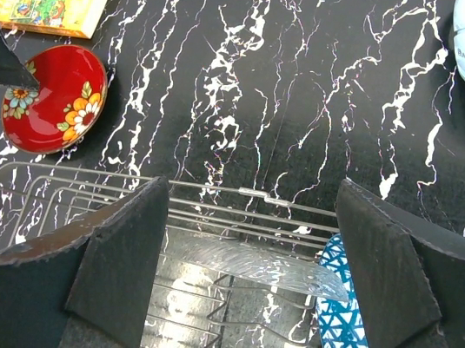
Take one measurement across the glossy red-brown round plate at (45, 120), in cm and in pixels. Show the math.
True span ≈ 15.4 cm
Opposite edges: (20, 148), (89, 51)
Apparent span = √((89 - 20)² + (148 - 51)²) = 119 px
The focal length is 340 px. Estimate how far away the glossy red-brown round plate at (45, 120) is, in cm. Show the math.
Distance from the camera = focal length × true span / apparent span = 340 × 15.4 / 119 = 44.0 cm
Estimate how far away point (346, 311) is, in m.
0.28
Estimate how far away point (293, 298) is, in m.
0.34
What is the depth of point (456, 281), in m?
0.06
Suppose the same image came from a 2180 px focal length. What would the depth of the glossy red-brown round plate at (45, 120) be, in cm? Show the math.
Distance from the camera = focal length × true span / apparent span = 2180 × 15.4 / 119 = 282.1 cm
